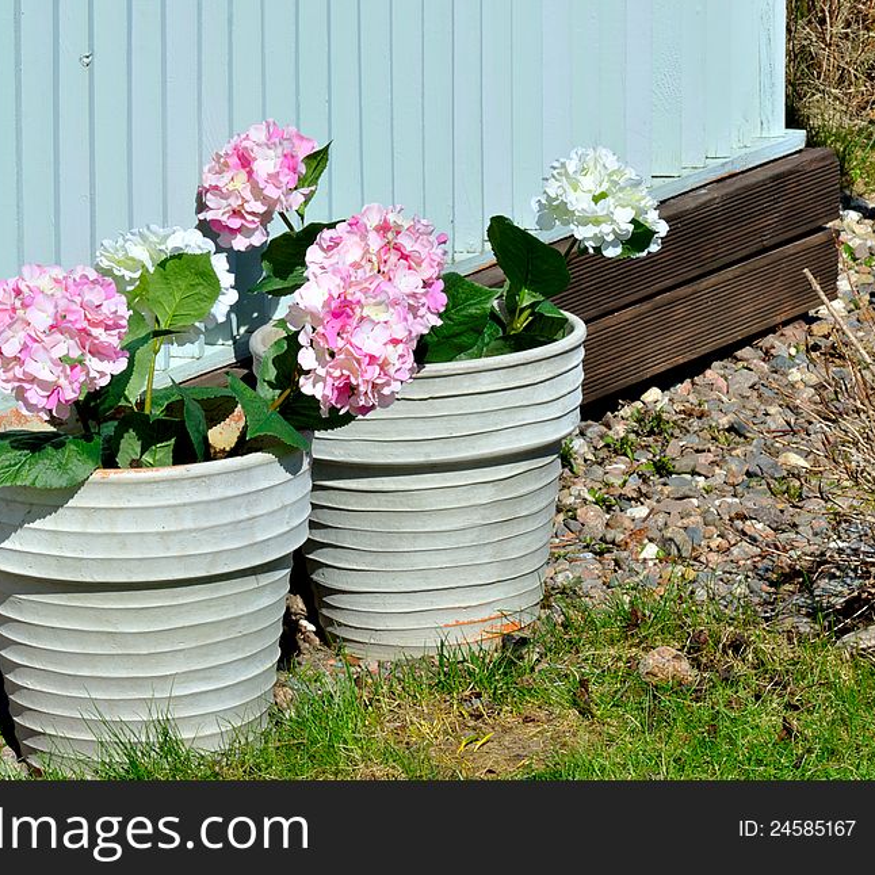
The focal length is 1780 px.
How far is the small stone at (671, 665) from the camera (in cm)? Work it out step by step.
Edge pixels: (638, 669), (696, 672)
True size ≈ 11.2 cm
Size in the image = √((696 - 638)² + (672 - 669)²) = 58 px
Depth = focal length · true size / size in the image = 1780 · 11.2 / 58 = 343.7 cm
